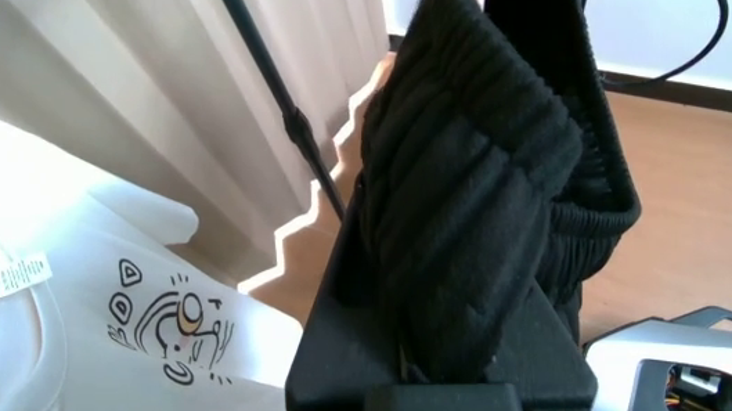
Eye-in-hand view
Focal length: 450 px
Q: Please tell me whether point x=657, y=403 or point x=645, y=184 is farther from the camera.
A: point x=645, y=184
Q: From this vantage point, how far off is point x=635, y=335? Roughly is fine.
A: around 91 cm
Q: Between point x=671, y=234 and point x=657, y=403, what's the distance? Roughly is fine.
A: around 59 cm
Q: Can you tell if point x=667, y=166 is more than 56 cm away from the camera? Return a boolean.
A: true
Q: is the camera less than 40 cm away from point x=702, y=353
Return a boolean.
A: false
